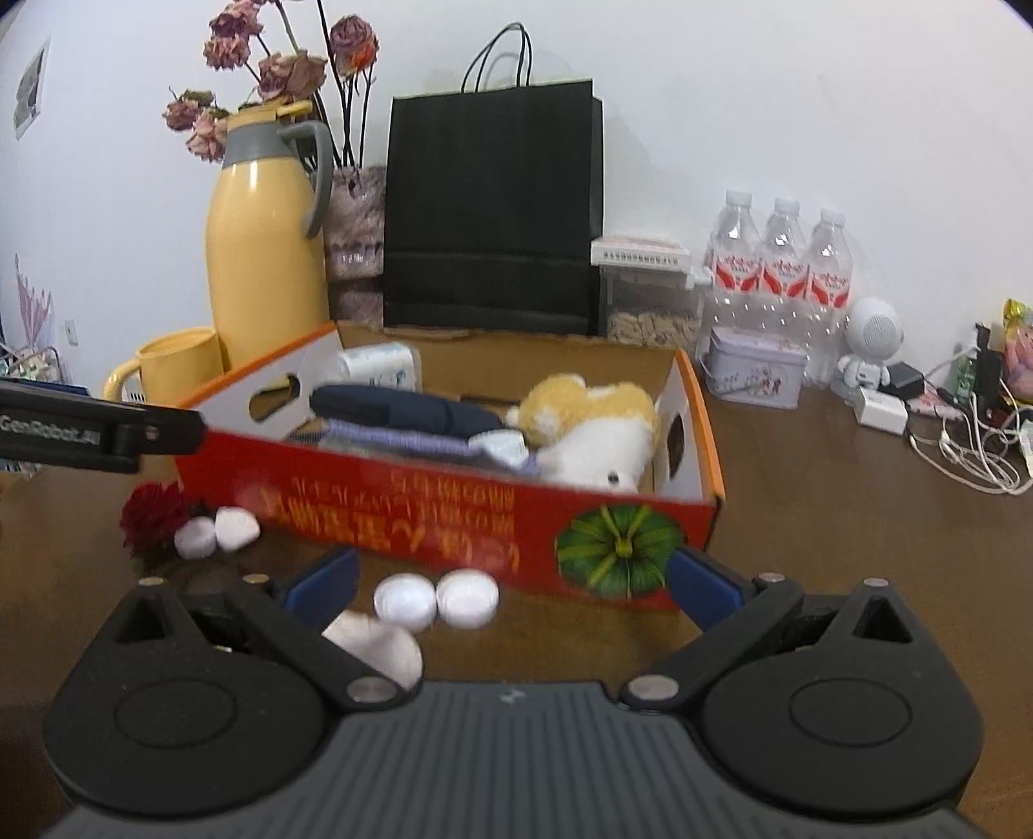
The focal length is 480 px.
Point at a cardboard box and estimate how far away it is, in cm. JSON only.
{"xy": [446, 517], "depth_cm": 22.2}
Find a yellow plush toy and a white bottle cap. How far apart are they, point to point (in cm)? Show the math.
Yellow plush toy: pixel (557, 403), depth ≈ 33.7 cm
White bottle cap: pixel (468, 596), depth ≈ 22.0 cm
Offset in the image plane ≈ 11.1 cm
Depth offset = 33.7 - 22.0 = 11.7 cm
Total distance = sqrt(offset in the image plane^2 + depth offset^2) = sqrt(11.1^2 + 11.7^2) = 16.1 cm
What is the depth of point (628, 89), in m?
0.482
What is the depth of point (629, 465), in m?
0.277
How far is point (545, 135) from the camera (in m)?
0.440
